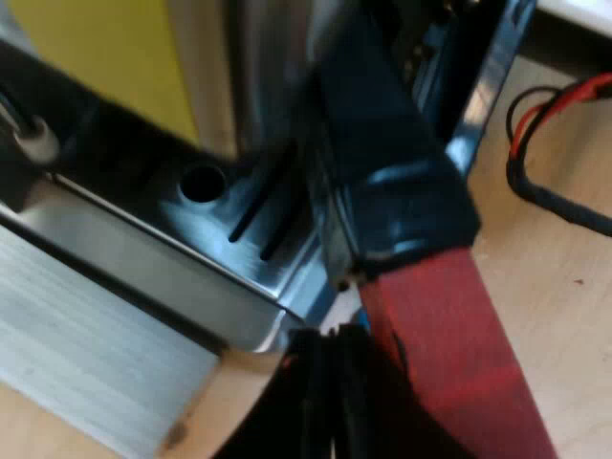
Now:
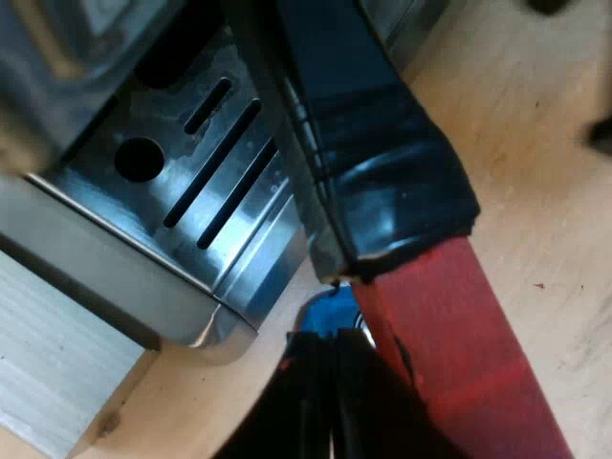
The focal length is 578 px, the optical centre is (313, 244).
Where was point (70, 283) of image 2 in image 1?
[144, 299]
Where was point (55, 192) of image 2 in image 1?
[127, 216]
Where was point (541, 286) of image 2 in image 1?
[580, 282]
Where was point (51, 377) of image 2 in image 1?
[131, 387]
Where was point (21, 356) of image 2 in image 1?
[103, 369]
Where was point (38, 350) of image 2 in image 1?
[119, 363]
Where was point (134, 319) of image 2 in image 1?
[204, 330]
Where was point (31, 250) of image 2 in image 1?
[107, 270]
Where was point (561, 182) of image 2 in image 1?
[588, 184]
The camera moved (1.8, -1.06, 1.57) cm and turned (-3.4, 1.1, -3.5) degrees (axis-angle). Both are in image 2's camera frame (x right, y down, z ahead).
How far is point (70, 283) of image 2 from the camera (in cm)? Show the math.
In image 1: (144, 299)
Lens distortion: small
Without the rotation = (144, 299) rotated by (3.4, -1.1, 3.5) degrees = (130, 254)
Shift in x = 130 − 70 = 60 px
Pixels from centre = 130 − 313 = -183 px
Depth = (focal length × move right − pixels from centre × move ahead) ÷ shift = (578 × 1.8 − (-183) × 1.57) ÷ 60 = (1040.4 − (-287.31)) ÷ 60 = 1327.71 ÷ 60 = 22.1 cm
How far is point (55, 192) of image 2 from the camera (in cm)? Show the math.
In image 1: (127, 216)
Lens distortion: small
Without the rotation = (127, 216) rotated by (3.4, -1.1, 3.5) degrees = (117, 169)
Shift in x = 117 − 55 = 62 px
Pixels from centre = 117 − 313 = -196 px
Depth = (focal length × move right − pixels from centre × move ahead) ÷ shift = (578 × 1.8 − (-196) × 1.57) ÷ 62 = (1040.4 − (-307.72)) ÷ 62 = 1348.12 ÷ 62 = 21.7 cm
